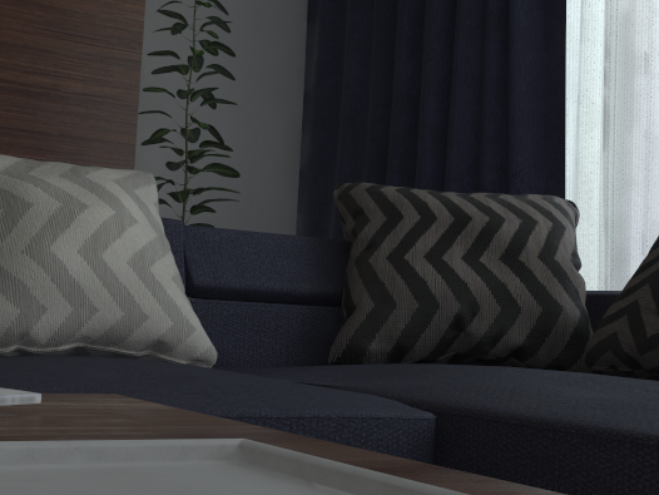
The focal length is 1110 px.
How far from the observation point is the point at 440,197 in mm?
2536

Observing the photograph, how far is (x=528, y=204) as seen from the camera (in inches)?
101

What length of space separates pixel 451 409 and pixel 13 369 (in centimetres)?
61

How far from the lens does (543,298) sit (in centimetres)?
237

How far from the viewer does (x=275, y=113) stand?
15.6 ft

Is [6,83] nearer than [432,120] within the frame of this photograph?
Yes

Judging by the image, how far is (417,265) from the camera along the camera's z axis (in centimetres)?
240

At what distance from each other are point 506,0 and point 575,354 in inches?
69.7

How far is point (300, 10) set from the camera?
4840mm

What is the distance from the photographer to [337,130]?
463 cm

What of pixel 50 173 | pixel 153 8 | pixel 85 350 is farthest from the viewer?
pixel 153 8

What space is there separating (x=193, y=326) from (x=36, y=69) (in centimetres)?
145

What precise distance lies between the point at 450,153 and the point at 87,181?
1.99m

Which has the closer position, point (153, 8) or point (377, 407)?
point (377, 407)

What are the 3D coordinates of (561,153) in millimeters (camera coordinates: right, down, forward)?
(727, -295, 3463)

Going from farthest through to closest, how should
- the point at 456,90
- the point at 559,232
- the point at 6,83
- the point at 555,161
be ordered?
the point at 456,90
the point at 555,161
the point at 6,83
the point at 559,232

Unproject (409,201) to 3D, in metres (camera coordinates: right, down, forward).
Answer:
(0.18, -0.11, 2.51)

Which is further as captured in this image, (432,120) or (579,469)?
(432,120)

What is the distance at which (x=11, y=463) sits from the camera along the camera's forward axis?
0.42 m

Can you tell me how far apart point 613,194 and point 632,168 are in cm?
10

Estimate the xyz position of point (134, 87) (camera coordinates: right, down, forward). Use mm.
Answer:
(-586, -482, 3307)

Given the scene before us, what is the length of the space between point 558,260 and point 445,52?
172cm

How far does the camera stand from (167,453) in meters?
0.45
